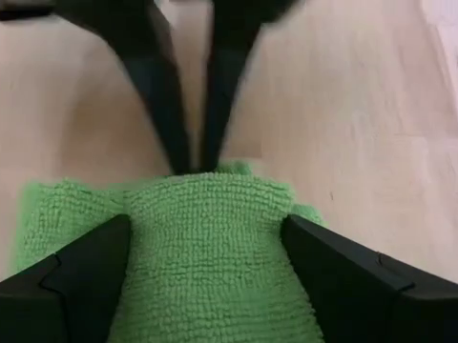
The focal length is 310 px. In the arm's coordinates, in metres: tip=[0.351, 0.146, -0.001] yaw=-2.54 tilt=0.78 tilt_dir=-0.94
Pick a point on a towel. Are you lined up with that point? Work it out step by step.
Towel: at (203, 249)
Spot straight below the gripper: (213, 225)
Error right in the picture ≈ -0.003 m
Error up in the picture ≈ -0.009 m
Picture right, in the arm's axes = (cos(yaw), sin(yaw)) = (cos(-2.54), sin(-2.54)) = (-0.824, -0.566)
Picture up, in the arm's axes = (-sin(yaw), cos(yaw)) = (0.566, -0.824)
Move = error right * picture right + error up * picture up = -0.003 * (-0.824, -0.566) + (-0.009) * (0.566, -0.824) = (-0.003, 0.009) m
Target = tip + move = (0.351, 0.146) + (-0.003, 0.009) = (0.348, 0.155) m
Length of the move = sqrt((-0.003)^2 + 0.009^2) = 0.009 m
Lined up (within 0.02 m)? 0.009 < 0.02, so yes
